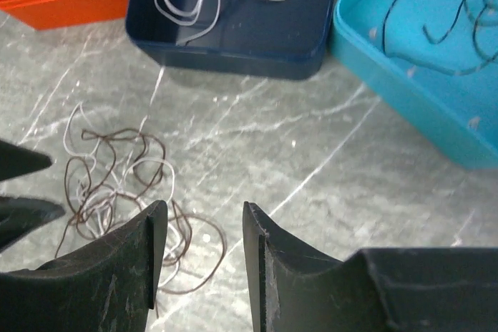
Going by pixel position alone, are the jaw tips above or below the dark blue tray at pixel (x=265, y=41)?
below
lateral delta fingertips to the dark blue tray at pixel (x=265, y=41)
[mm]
54 millimeters right
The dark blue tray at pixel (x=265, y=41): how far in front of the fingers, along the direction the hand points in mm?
219 millimeters
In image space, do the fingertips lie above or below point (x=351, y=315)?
above
